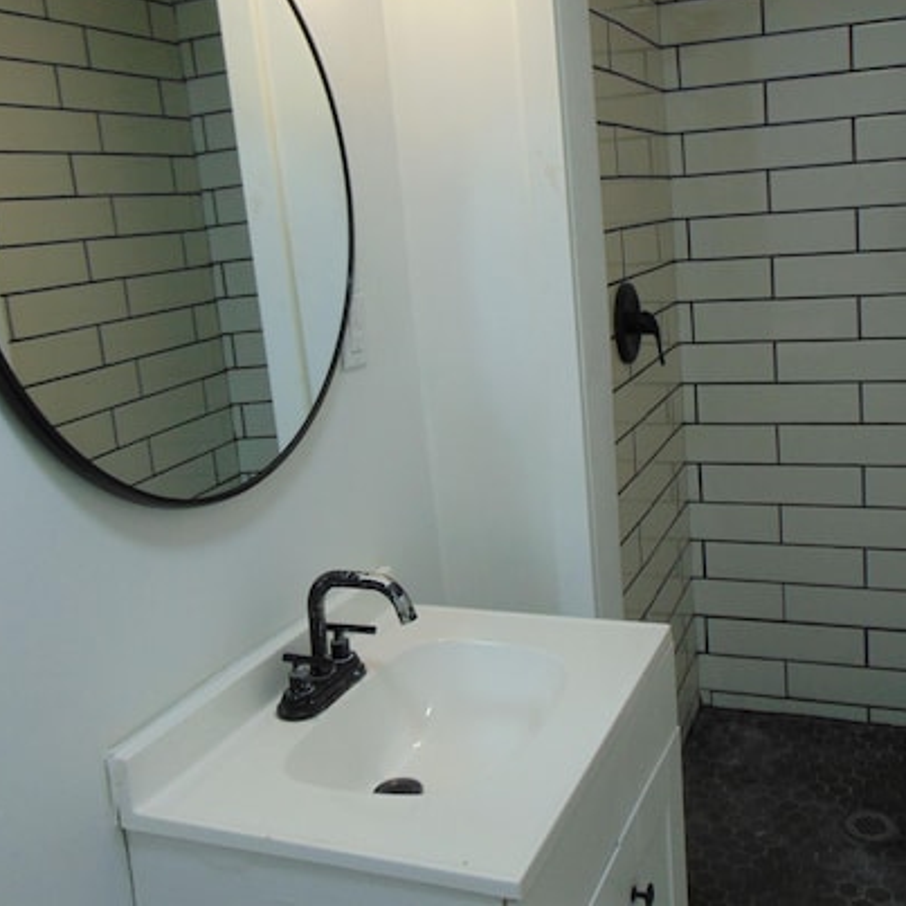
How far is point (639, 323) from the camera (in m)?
1.816
